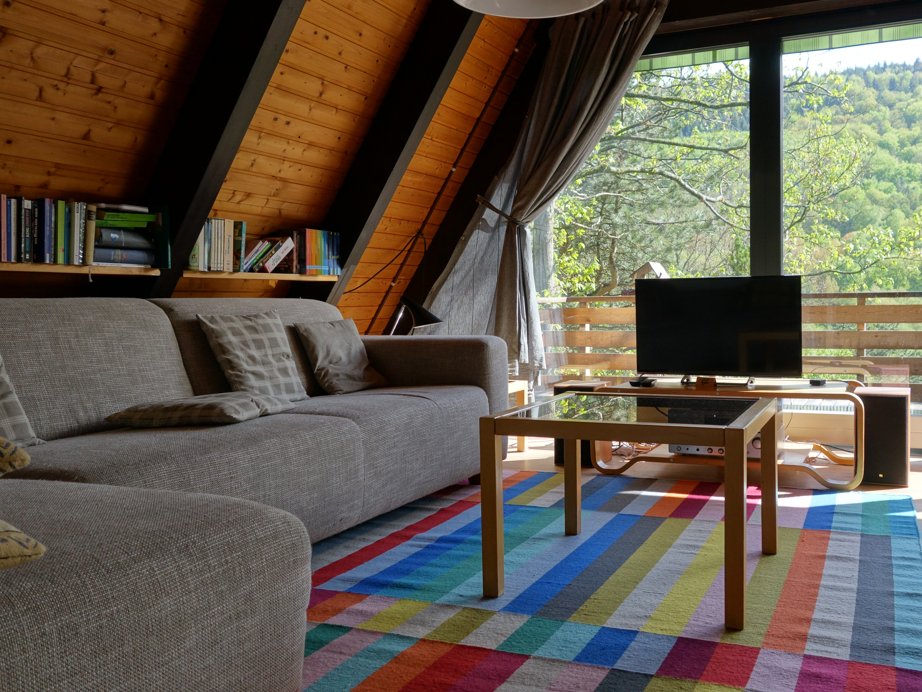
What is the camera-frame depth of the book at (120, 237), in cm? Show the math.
Edges: (95, 237), (153, 240)
Real size across the view ≈ 19.1 cm
Size in the image = √((153 − 95)² + (240 − 237)²) = 58 px
Focal length ≈ 840 px
Distance from the camera = focal length × real size / size in the image = 840 × 19.1 / 58 = 276.6 cm
